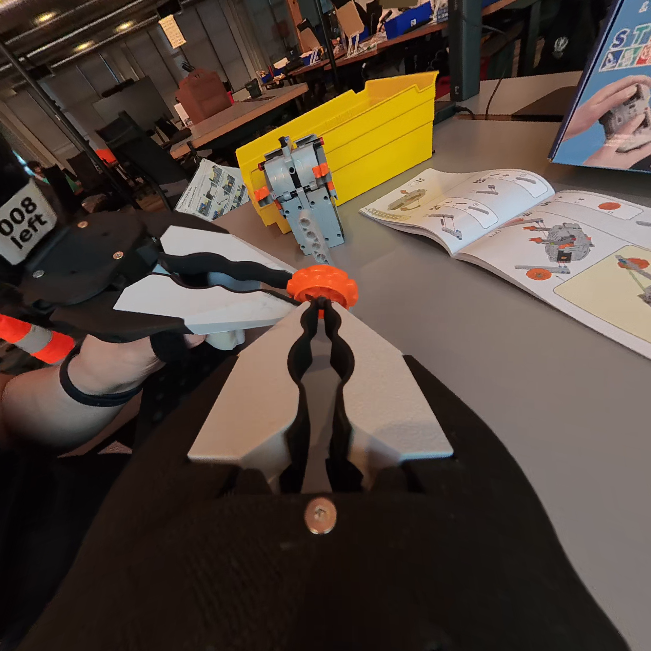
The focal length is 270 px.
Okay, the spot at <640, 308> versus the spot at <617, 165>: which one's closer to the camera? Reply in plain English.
Between the spot at <640, 308> and the spot at <617, 165>, the one more in the foreground is the spot at <640, 308>.
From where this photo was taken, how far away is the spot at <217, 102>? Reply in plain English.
Looking through the camera, the spot at <217, 102> is about 217 cm away.
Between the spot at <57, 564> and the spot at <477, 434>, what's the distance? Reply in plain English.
A straight line from the spot at <57, 564> to the spot at <477, 434> would be 26 cm long.
